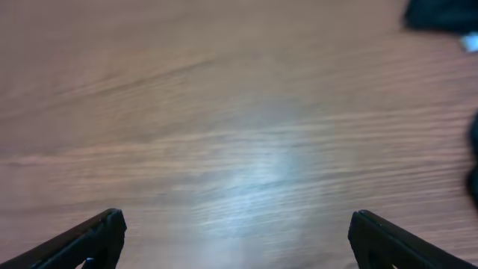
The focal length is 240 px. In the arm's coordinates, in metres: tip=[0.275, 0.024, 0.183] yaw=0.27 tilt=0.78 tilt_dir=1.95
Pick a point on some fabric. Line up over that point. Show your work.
Fabric: at (442, 15)
Where the gripper would land: (255, 221)
Error right in the picture ~ 0.242 m
Error up in the picture ~ 0.247 m
Picture right, in the arm's axes = (cos(yaw), sin(yaw)) = (cos(0.27), sin(0.27)) = (0.964, 0.267)
Picture up, in the arm's axes = (-sin(yaw), cos(yaw)) = (-0.267, 0.964)
Move = error right * picture right + error up * picture up = 0.242 * (0.964, 0.267) + 0.247 * (-0.267, 0.964) = (0.167, 0.303) m
New position = tip + move = (0.275, 0.024) + (0.167, 0.303) = (0.442, 0.327) m
Distance to move = sqrt(0.167**2 + 0.303**2) = 0.346 m
Already lined up (within 0.02 m)? 0.346 >= 0.02, so no
